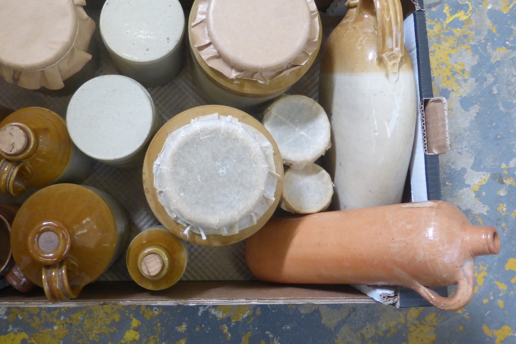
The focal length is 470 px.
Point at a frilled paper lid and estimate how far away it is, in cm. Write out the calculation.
Location: (254, 23)
Edge pixels: (194, 19), (319, 27)
Apparent size = √((319 − 194)² + (27 − 19)²) = 125 px
Actual size ≈ 13.7 cm
Depth = focal length × actual size ÷ apparent size = 470 × 13.7 ÷ 125 = 51.5 cm
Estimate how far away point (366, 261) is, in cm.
48.5
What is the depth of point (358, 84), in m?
0.553
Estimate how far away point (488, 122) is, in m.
0.748
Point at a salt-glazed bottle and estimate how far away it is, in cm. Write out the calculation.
Location: (377, 249)
Edge pixels: (245, 247), (498, 249)
Apparent size = √((498 − 245)² + (249 − 247)²) = 253 px
Actual size ≈ 26.0 cm
Depth = focal length × actual size ÷ apparent size = 470 × 26.0 ÷ 253 = 48.3 cm
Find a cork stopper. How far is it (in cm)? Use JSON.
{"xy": [16, 141], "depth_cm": 49.4}
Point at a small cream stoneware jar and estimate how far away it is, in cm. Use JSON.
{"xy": [144, 31], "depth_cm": 56.6}
